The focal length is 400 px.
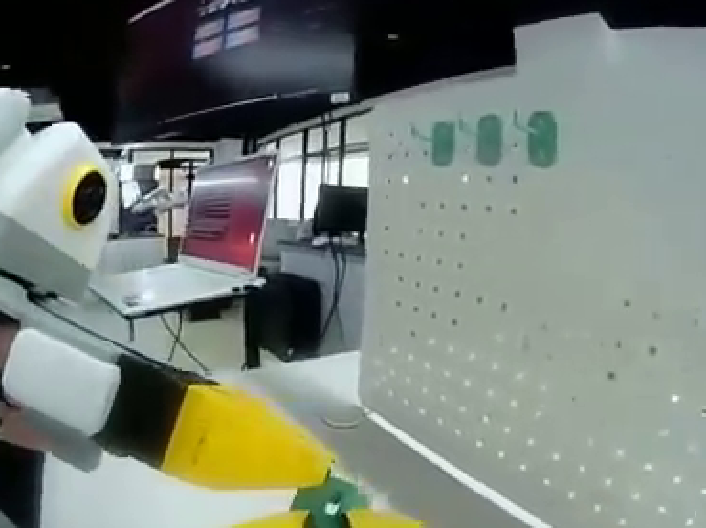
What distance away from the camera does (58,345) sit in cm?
8.1

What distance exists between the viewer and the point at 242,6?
64.3cm

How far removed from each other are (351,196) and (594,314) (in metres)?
2.721

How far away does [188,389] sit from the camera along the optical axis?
9.5 centimetres

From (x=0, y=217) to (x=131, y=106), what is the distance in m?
0.849

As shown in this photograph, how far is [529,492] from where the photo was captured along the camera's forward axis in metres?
0.281

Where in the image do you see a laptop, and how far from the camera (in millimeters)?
(201,234), 852 millimeters

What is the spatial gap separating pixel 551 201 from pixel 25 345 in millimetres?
312

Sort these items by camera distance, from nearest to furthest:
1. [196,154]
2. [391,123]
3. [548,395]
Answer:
[548,395] < [391,123] < [196,154]

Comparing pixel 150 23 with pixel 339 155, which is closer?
pixel 150 23

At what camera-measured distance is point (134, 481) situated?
0.299 meters

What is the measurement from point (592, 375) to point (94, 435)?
293 mm

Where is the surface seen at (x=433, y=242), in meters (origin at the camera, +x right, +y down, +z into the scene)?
(0.076, -0.022, 0.378)

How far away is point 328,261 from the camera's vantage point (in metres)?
2.656

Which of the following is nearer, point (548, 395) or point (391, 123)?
point (548, 395)

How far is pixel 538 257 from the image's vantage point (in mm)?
288

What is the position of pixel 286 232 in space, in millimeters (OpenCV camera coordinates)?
(-614, -298, 3723)

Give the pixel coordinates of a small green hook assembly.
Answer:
(326, 523)

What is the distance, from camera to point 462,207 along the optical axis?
34.8 centimetres
